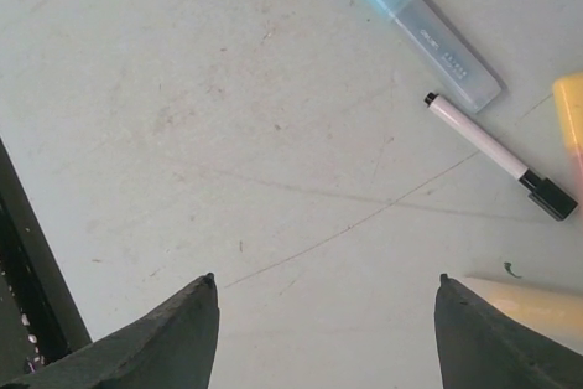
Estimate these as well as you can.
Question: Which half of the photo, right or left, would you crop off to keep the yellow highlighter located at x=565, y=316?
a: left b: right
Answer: a: left

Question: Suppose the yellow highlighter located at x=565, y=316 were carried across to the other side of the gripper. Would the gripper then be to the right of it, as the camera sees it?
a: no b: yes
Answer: b: yes

